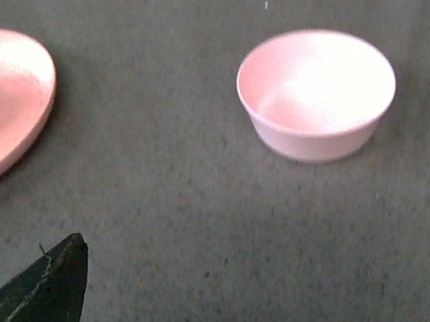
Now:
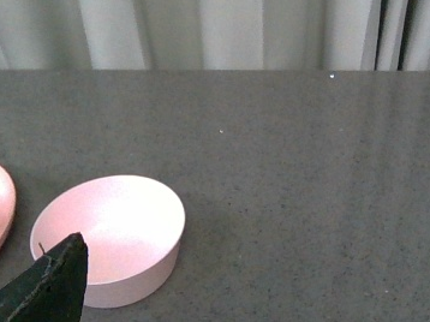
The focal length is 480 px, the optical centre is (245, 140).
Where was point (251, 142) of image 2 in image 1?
[299, 15]
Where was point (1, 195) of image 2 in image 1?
[43, 73]
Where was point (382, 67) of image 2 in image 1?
out of view
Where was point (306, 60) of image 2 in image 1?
out of view
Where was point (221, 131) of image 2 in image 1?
[266, 4]
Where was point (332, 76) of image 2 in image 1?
out of view
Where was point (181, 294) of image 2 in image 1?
[225, 170]
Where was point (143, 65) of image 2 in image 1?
out of view
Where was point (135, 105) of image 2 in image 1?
out of view
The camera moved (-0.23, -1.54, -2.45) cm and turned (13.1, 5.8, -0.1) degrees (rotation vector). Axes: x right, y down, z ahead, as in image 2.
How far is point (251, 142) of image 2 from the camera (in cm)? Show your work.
Match in image 1: (299, 15)
Lens distortion: small
Without the rotation = (299, 15) rotated by (-13.1, -5.8, 0.1) degrees = (249, 128)
Disparity in y = 128 − 142 = -14 px
Pixels from centre = 128 − 140 = -12 px
Depth = (focal length × move down − pixels from centre × move ahead) ÷ disparity = (480 × (-1.54) − (-12) × (-2.45)) ÷ (-14) = (-739.2 − 29.4) ÷ (-14) = -768.6 ÷ (-14) = 54.9 cm
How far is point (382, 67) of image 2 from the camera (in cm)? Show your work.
Match in image 1: out of view, so can't triangulate
Depth ≈ 71.1 cm
